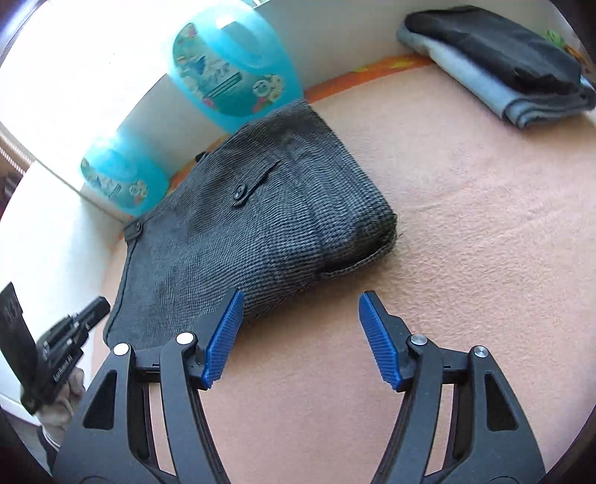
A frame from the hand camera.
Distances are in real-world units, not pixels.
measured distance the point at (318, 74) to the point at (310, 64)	2.4 cm
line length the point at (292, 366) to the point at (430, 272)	11.4 cm
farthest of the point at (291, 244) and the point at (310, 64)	the point at (310, 64)
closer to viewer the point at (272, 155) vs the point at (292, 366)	the point at (292, 366)
